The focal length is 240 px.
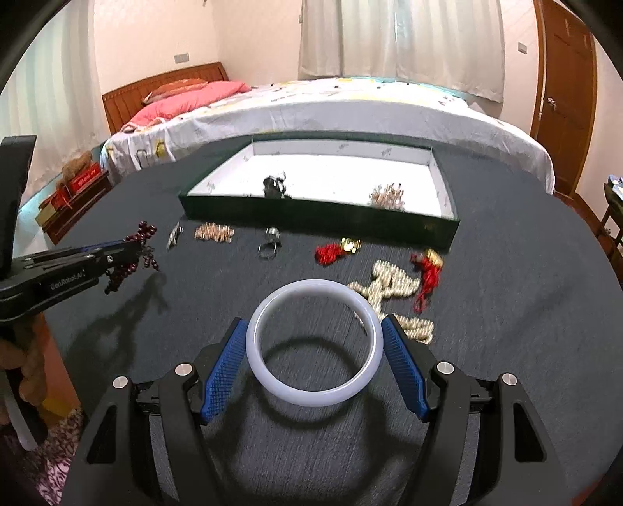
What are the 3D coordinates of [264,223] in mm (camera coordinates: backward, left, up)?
(-256, 56, 41)

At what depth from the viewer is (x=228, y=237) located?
245mm

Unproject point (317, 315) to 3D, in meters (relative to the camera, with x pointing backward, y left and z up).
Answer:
(-0.173, -0.002, -0.040)

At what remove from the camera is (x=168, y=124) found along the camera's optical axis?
75.0 centimetres

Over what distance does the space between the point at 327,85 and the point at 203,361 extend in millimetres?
1399

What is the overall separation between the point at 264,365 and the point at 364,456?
8.2 centimetres

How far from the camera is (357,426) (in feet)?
0.38

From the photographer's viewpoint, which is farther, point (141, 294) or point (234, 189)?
point (234, 189)

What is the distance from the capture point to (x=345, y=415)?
0.394ft

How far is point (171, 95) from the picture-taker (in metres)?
0.99

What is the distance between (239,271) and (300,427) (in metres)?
0.14

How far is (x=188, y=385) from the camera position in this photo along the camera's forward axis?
0.06m

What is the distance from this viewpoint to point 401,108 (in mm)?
472

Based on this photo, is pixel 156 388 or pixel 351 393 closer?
pixel 156 388

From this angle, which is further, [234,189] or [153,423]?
[234,189]

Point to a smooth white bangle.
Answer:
(313, 343)

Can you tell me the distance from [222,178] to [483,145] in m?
0.60

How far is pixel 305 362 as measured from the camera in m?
0.15
